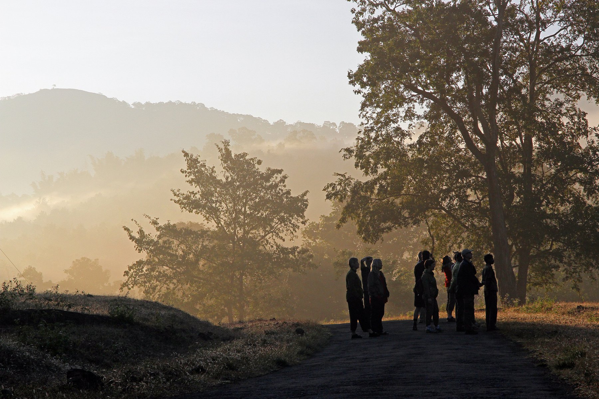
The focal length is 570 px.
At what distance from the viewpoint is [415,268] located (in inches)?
679

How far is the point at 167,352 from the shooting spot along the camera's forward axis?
1399 cm

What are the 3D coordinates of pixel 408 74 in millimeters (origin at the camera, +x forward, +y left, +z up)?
(25219, -4814, 5517)

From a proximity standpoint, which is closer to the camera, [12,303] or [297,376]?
[297,376]

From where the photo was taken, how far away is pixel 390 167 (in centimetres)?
2728

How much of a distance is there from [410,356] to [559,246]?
69.0 feet

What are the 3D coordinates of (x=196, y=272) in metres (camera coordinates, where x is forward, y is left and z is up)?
(46.28, 8.32, -5.88)

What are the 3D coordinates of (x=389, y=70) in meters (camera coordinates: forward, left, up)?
(25.53, -4.01, 5.76)

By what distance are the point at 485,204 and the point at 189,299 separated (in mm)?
29058

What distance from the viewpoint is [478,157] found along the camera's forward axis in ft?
85.4

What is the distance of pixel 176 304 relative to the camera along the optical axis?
5009 cm

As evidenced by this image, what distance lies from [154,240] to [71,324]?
3130cm

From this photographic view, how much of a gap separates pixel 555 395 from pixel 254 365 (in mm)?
5255

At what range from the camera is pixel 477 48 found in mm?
25047

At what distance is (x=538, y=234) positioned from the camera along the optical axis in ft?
86.5

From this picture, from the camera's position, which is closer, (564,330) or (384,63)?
(564,330)

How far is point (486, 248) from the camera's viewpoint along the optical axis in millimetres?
28969

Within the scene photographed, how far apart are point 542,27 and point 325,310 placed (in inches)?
1545

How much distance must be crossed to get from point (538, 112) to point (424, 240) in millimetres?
8226

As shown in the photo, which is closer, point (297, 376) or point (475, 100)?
point (297, 376)

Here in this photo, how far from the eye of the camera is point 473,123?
26.4 meters

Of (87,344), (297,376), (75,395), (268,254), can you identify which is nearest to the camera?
(75,395)

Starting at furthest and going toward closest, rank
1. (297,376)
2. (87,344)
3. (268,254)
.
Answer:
1. (268,254)
2. (87,344)
3. (297,376)
